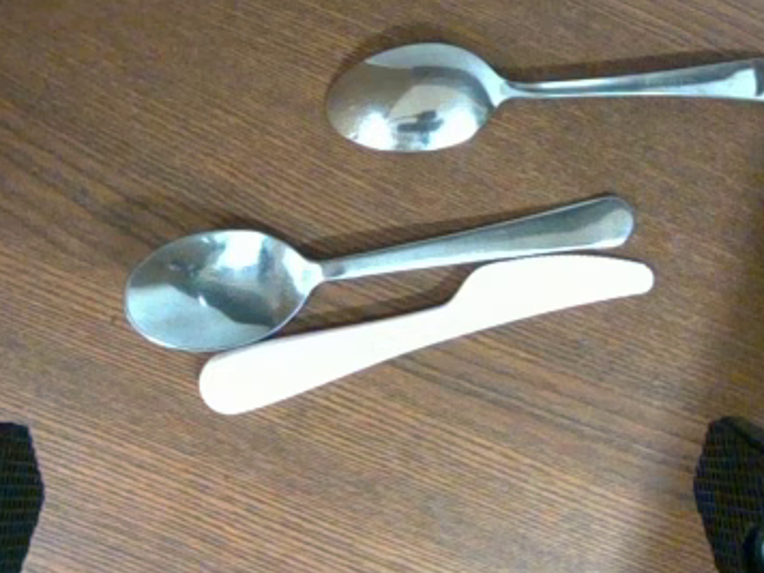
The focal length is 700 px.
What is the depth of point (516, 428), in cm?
26.2
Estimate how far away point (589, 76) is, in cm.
28.4
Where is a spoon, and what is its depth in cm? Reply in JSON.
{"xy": [222, 286], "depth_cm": 24.1}
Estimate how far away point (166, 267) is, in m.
0.236
